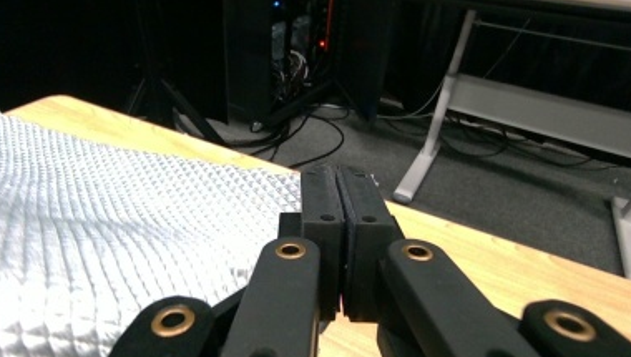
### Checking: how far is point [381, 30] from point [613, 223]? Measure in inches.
43.6 in

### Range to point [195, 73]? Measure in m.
1.443 m

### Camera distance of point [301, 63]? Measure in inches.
67.9 in

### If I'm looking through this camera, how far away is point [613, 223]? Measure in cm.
134.5 cm

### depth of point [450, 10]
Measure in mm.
1612 mm

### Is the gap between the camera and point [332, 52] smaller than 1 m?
no

